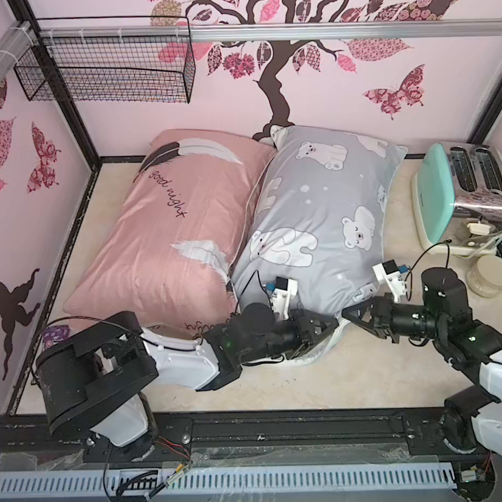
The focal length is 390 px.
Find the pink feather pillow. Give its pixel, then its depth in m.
(165, 249), 0.844 m
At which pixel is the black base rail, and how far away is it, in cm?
(419, 436), 74.8 cm
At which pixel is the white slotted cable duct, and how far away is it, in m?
(3, 487), 0.708 m
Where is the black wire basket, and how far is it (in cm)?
(120, 56), 96.1 cm
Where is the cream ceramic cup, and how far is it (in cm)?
(491, 275), 89.7 cm
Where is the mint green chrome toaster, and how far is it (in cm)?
(465, 192), 89.8 cm
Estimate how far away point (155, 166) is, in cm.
103.5
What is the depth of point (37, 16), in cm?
91.7
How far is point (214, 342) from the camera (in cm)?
66.3
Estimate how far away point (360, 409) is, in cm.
79.6
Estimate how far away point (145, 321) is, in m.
0.856
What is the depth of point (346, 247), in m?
0.843
